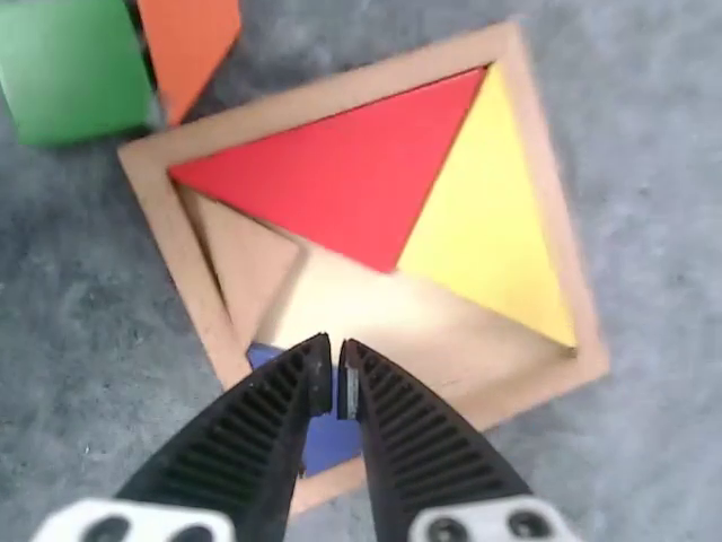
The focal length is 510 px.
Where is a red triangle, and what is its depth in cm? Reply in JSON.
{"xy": [344, 180], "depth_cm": 14.8}
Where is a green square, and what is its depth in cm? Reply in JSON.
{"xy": [73, 76], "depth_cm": 12.8}
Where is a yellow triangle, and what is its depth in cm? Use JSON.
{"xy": [477, 243], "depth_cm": 16.0}
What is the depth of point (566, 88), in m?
0.17
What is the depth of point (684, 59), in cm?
17.7
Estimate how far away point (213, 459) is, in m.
0.09
